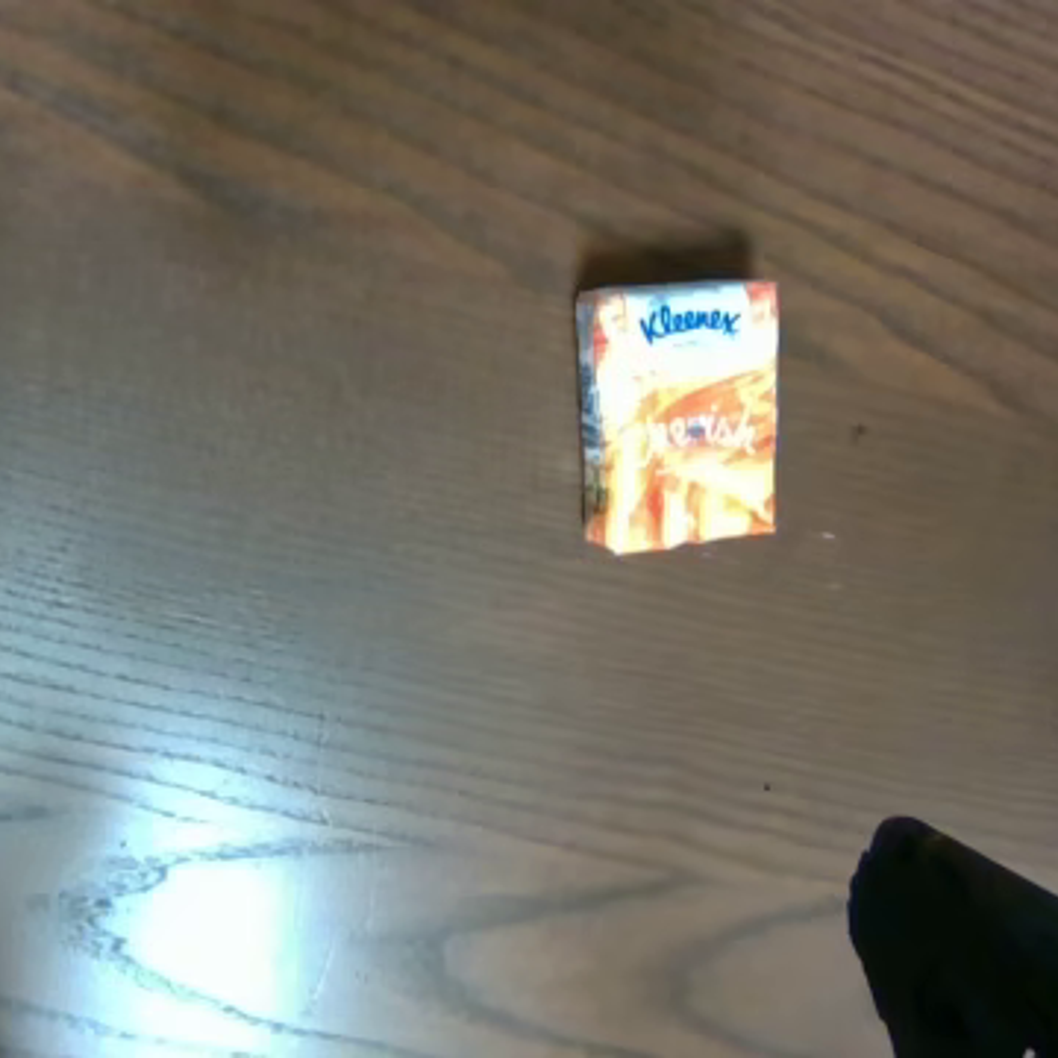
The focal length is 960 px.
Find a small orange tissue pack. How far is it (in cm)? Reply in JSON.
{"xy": [677, 342], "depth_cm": 26.1}
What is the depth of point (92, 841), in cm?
29.1
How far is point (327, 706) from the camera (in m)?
0.296
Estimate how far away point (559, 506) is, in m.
0.296
